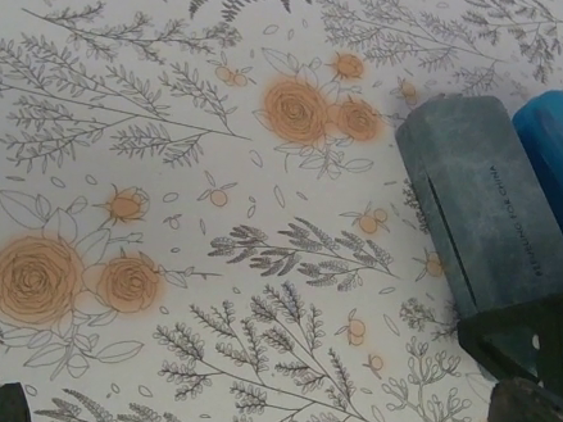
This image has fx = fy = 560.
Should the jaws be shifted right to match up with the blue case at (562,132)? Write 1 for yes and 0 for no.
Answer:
1
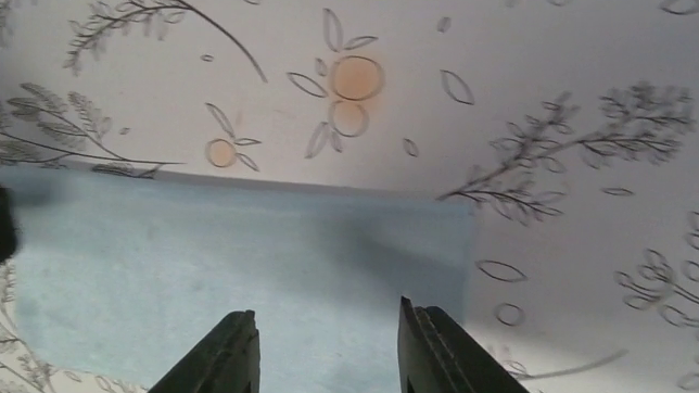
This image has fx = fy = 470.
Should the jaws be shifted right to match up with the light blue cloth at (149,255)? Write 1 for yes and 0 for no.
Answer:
0
